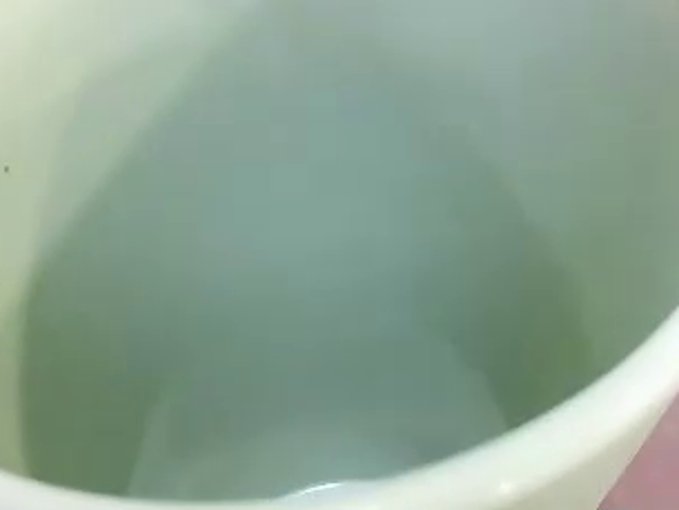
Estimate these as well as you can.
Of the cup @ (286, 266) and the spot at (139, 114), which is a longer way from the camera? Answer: cup @ (286, 266)
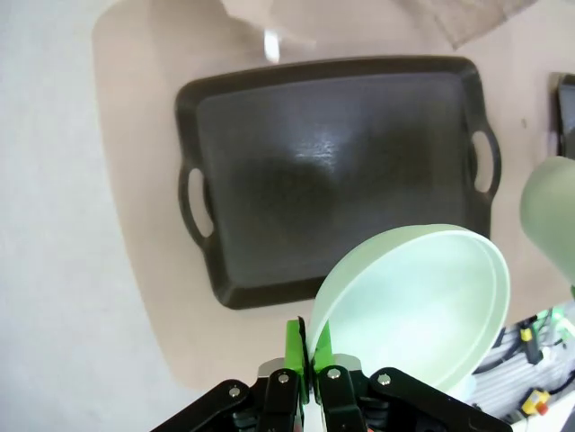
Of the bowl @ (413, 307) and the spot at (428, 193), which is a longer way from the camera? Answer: spot at (428, 193)
